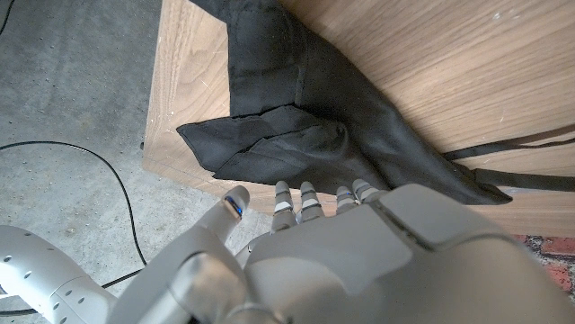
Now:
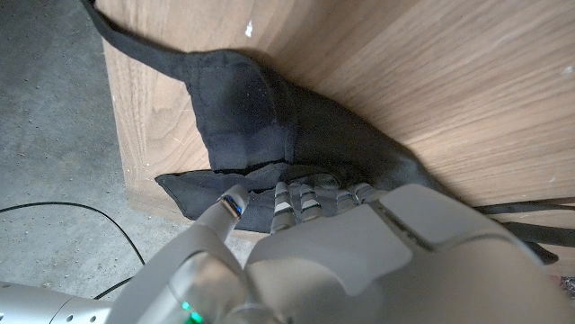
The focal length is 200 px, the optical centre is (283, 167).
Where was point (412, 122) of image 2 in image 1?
[396, 63]
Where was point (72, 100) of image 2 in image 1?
[85, 61]
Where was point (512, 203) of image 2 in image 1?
[475, 146]
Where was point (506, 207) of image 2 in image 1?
[471, 150]
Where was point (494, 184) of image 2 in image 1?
[460, 126]
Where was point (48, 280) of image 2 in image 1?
[72, 226]
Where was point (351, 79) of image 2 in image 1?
[351, 22]
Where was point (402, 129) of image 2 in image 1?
[388, 69]
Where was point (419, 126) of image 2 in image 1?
[400, 66]
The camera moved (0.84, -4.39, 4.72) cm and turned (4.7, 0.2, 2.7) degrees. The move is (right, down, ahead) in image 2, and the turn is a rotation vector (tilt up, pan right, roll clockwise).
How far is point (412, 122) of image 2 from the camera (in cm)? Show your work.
Same point in image 1: (396, 63)
Lens distortion: small, but non-square pixels can throw off triangulation
Depth ≈ 12.4 cm
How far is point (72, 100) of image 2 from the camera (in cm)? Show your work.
Same point in image 1: (85, 61)
Lens distortion: small, but non-square pixels can throw off triangulation
Depth ≈ 75.5 cm
